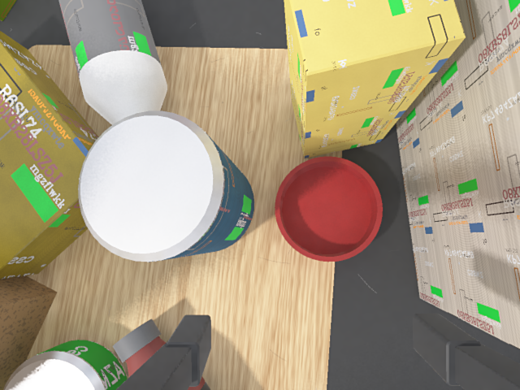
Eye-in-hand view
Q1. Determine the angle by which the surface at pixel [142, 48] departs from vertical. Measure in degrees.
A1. 31

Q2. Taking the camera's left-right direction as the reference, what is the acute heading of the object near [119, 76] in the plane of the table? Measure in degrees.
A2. 71

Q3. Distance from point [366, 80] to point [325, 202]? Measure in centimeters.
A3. 12.1

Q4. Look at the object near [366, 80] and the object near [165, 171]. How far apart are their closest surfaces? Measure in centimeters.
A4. 4.7

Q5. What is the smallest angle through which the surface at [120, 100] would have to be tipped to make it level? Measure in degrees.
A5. 31

